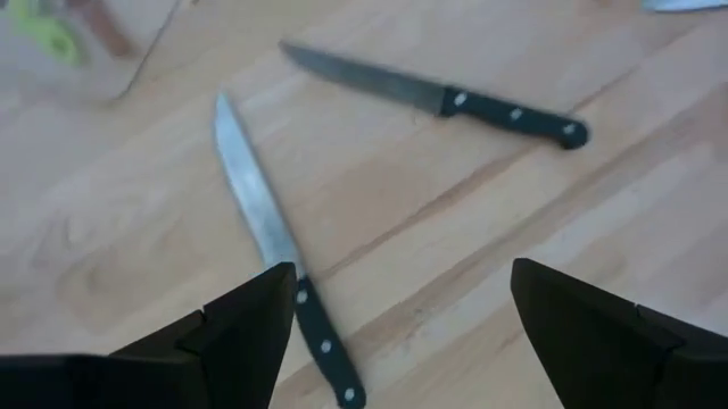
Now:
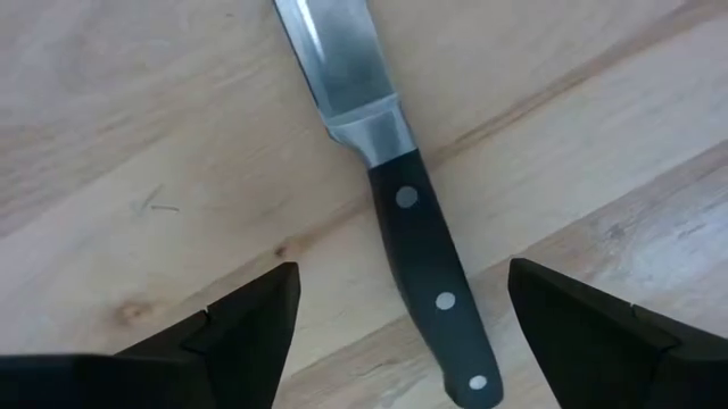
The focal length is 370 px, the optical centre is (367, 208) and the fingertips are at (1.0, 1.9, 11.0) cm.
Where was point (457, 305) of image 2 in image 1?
[332, 348]
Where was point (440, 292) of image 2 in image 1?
[323, 340]
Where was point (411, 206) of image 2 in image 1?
[304, 301]
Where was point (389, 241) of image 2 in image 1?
[297, 319]
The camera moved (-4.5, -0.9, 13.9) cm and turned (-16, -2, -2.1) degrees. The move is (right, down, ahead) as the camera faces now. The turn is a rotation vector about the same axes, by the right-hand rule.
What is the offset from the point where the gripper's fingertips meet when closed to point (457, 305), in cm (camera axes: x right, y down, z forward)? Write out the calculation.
Same point in image 1: (332, 348)
Lens distortion: small
Without the rotation = (332, 348) rotated by (16, 2, 2.1) degrees = (344, 237)
Disparity in x = 344 - 457 = -113 px
Pixels from centre = 344 - 367 = -23 px
Depth = (focal length · move right - pixels from centre · move ahead) / disparity = (370 · (-4.5) - (-23) · 13.9) / (-113) = (-1665 - (-319.7)) / (-113) = -1345.3 / (-113) = 11.9 cm
Right of the camera = (x - centre x) · depth / focal length = (457 - 367) · 11.9 / 370 = 2.9 cm
Down from the camera = (y - centre y) · depth / focal length = (305 - 208) · 11.9 / 370 = 3.1 cm
From the fingertips = (right, down, depth) - fingertips = (2.9, 3.1, 11.9) - (1.0, 1.9, 11.0) = (1.9, 1.2, 0.9) cm
Would the fingertips close on that exact spot? maybe
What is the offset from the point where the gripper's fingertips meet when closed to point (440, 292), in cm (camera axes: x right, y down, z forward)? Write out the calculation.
Same point in image 1: (323, 340)
Lens distortion: small
Without the rotation = (323, 340) rotated by (16, 2, 2.1) degrees = (336, 230)
Disparity in x = 336 - 440 = -104 px
Pixels from centre = 336 - 367 = -31 px
Depth = (focal length · move right - pixels from centre · move ahead) / disparity = (370 · (-4.5) - (-31) · 13.9) / (-104) = (-1665 - (-430.9)) / (-104) = -1234.1 / (-104) = 11.9 cm
Right of the camera = (x - centre x) · depth / focal length = (440 - 367) · 11.9 / 370 = 2.3 cm
Down from the camera = (y - centre y) · depth / focal length = (292 - 208) · 11.9 / 370 = 2.7 cm
From the fingertips = (right, down, depth) - fingertips = (2.3, 2.7, 11.9) - (1.0, 1.9, 11.0) = (1.3, 0.8, 0.9) cm
Would the fingertips close on that exact spot? maybe
